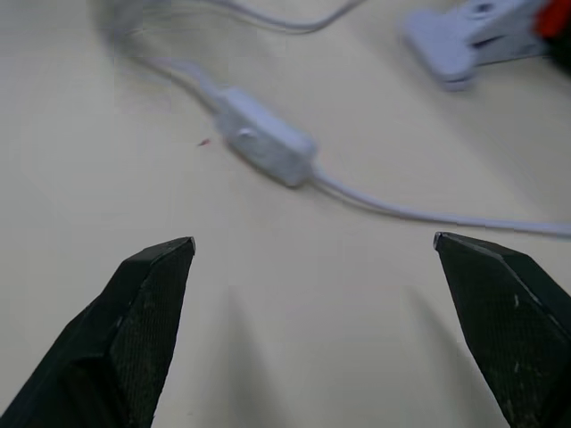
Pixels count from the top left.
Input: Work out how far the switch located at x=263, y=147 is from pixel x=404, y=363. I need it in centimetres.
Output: 11.2 centimetres
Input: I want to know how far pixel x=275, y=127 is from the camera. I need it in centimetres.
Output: 16.9 centimetres
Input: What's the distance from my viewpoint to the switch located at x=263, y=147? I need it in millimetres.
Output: 174 millimetres
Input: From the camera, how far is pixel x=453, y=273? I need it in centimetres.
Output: 9.4 centimetres
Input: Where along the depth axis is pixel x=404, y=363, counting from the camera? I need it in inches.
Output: 5.0 inches
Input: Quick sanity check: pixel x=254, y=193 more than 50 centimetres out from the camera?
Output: No
